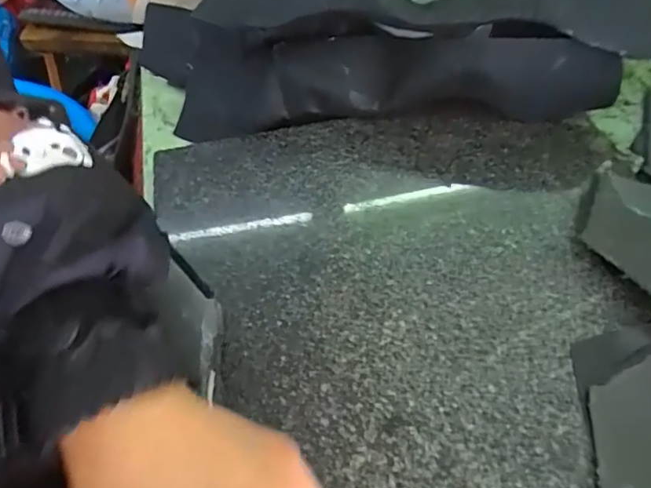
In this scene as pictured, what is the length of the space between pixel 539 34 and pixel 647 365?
0.217m

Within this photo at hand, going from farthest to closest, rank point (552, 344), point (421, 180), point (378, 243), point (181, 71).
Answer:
point (181, 71) > point (421, 180) > point (378, 243) > point (552, 344)

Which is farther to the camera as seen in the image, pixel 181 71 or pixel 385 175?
pixel 181 71

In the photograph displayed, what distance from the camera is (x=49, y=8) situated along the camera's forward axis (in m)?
1.055

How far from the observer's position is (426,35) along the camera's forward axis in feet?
1.190

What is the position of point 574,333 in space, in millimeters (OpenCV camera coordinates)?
(141, 50, 294)

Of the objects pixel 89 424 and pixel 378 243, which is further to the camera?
pixel 378 243

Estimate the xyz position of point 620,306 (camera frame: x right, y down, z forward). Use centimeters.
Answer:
(17.2, 3.6, 30.3)

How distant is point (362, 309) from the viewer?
305mm

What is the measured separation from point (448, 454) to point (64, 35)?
1.204 m

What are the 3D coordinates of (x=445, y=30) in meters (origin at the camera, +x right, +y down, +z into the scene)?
(0.083, -0.148, 0.355)

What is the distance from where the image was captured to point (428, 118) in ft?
1.305

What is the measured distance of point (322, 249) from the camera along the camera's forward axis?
33.2 cm

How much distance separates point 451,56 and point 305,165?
0.129 metres

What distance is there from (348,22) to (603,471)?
0.314 meters

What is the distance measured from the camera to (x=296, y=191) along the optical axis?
0.363 meters

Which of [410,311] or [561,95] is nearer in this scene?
[410,311]

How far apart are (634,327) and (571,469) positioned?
0.092 m

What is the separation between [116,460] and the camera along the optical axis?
176 mm

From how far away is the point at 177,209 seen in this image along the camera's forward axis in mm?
356

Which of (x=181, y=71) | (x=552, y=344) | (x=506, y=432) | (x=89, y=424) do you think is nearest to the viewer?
(x=89, y=424)

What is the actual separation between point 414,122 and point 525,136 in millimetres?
83

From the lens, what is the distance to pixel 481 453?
25.7 centimetres
